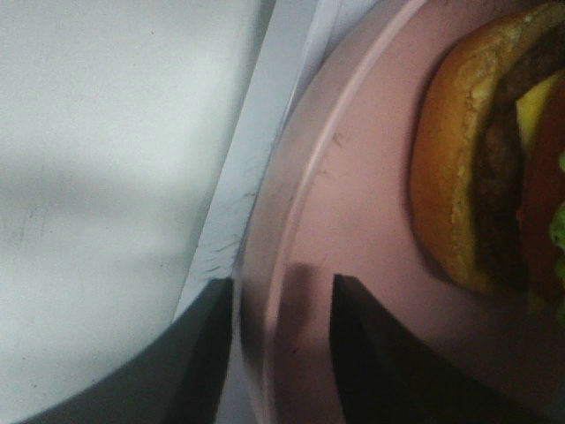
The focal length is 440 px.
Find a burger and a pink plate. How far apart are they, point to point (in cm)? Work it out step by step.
Burger: at (487, 165), depth ≈ 14.5 cm
Pink plate: at (332, 214), depth ≈ 14.6 cm
Gap in the image plane ≈ 5.3 cm
Depth gap = 14.6 − 14.5 = 0.1 cm
Distance = √(gap in the image plane² + depth gap²) = √(5.3² + 0.1²) = 5.3 cm
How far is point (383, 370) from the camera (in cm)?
7.5
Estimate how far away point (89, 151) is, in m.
0.151
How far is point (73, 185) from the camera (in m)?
0.151
